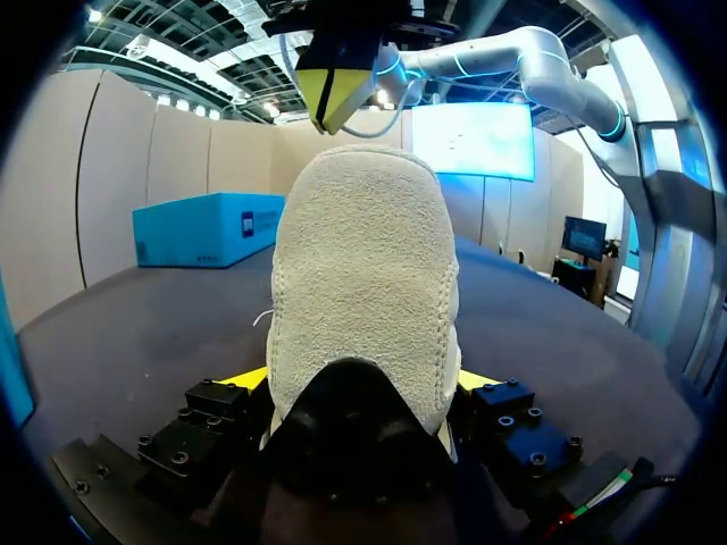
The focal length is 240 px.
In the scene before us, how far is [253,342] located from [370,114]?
8.417 ft

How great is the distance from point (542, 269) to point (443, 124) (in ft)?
5.754

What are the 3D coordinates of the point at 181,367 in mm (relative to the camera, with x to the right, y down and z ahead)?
(-138, 68, 137)

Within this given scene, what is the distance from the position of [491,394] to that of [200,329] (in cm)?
23.8

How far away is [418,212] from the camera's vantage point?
7.2 centimetres

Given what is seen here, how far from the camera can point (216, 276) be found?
353 mm

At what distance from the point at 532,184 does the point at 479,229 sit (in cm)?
76.2

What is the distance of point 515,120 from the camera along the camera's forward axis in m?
1.260

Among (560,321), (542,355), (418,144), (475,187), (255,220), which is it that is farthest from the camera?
(475,187)

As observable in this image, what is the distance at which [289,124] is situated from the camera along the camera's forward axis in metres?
2.250

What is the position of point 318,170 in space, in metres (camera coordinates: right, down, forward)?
(-0.014, -0.036, 0.074)

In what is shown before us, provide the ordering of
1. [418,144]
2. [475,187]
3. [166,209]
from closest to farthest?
[166,209] → [418,144] → [475,187]

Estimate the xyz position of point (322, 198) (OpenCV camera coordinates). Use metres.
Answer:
(-0.012, -0.026, 0.073)

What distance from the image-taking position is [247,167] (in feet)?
7.229

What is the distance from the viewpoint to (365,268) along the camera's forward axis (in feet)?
0.234

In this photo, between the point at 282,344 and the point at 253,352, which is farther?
the point at 253,352

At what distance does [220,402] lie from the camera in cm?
6.3

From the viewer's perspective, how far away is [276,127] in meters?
2.287

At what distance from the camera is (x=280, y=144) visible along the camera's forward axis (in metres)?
2.334

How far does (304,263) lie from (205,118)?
2.660 meters

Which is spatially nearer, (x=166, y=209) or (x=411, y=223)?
(x=411, y=223)

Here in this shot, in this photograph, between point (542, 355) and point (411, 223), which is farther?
point (542, 355)

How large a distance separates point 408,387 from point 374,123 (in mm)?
2578
